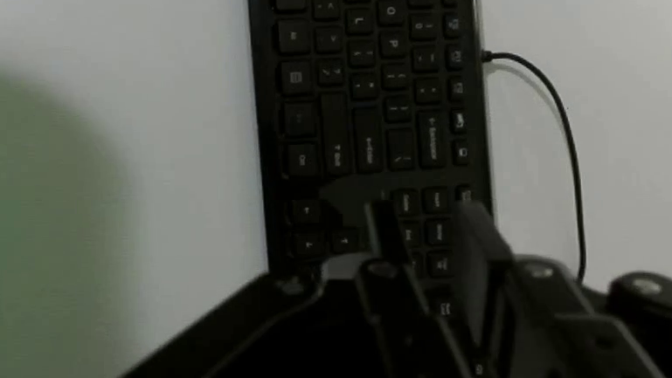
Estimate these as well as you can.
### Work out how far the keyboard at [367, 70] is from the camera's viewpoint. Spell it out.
Thirty-seven centimetres

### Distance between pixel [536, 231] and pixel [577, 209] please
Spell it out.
Three centimetres

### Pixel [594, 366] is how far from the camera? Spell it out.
Nine centimetres

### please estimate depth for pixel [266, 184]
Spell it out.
Thirty-seven centimetres

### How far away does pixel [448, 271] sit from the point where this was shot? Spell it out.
Thirty-eight centimetres

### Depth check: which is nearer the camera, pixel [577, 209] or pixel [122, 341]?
Pixel [122, 341]

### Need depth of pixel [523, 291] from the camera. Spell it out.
Twelve centimetres

